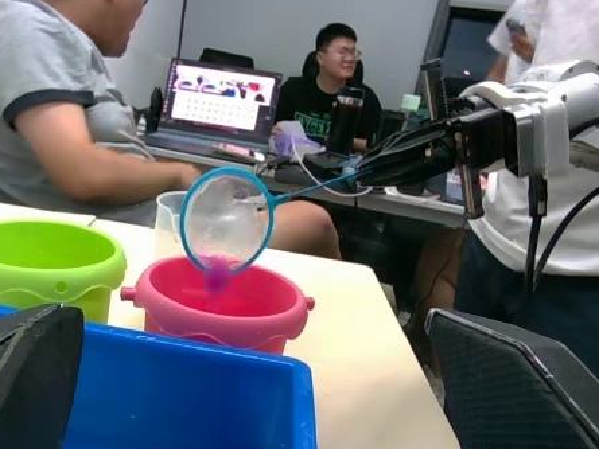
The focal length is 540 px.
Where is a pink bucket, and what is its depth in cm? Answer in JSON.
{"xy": [233, 319], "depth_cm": 32.6}
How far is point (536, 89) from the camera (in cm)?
38.4
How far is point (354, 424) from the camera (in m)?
0.40
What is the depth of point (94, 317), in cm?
37.4
